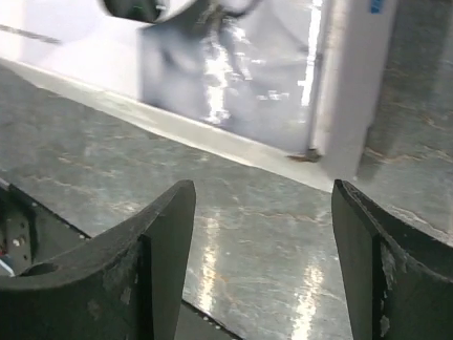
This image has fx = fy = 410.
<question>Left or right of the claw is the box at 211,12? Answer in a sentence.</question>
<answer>With respect to the fingers, the box at 211,12 is located on the left.</answer>
